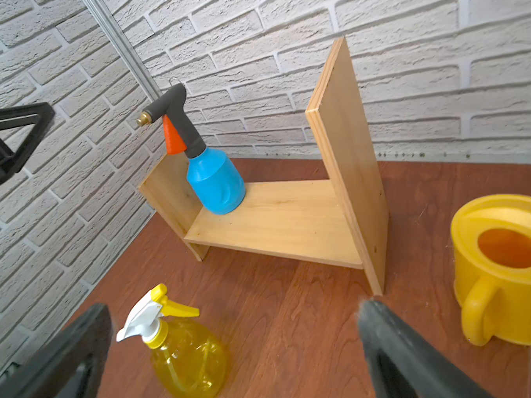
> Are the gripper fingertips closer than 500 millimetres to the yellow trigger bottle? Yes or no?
yes
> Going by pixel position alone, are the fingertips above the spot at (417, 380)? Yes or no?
yes
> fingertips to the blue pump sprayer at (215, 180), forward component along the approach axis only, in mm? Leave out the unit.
373
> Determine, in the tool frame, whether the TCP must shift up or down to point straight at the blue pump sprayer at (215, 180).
down
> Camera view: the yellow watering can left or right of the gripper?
right
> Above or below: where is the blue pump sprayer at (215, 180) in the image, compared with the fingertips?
above
